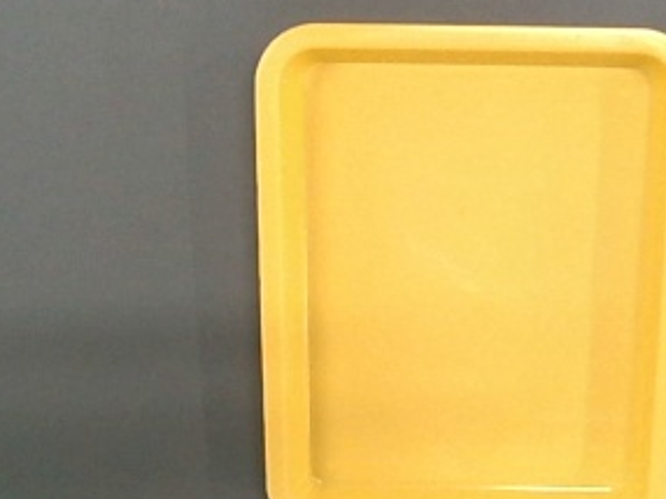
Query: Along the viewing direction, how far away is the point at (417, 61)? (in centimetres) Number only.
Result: 55.3
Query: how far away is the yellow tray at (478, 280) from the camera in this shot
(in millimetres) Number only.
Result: 581
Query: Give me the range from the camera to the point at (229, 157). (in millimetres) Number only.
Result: 585
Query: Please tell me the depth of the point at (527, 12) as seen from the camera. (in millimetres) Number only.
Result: 540
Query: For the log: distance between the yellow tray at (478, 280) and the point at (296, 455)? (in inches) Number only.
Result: 6.7
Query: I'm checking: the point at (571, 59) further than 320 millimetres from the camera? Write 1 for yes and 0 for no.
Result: 1
